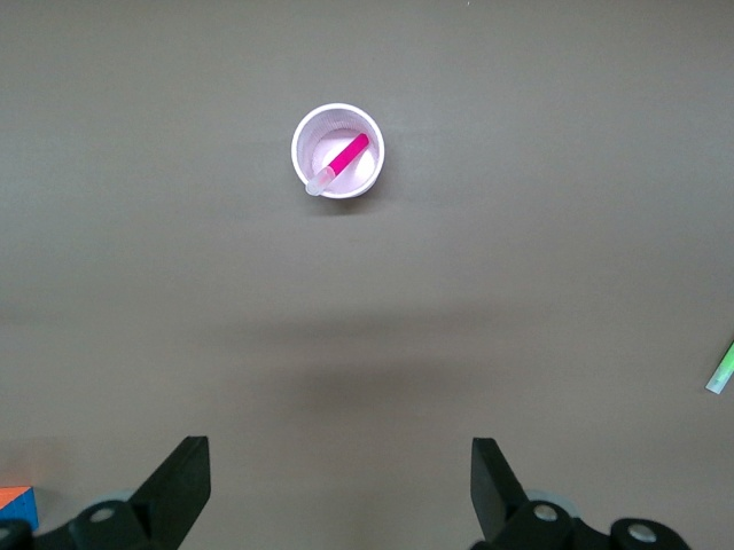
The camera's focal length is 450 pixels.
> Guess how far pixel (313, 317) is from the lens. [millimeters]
544mm.
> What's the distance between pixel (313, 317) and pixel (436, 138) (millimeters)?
258mm.
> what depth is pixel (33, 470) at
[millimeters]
575mm.
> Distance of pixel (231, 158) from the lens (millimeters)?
519mm.
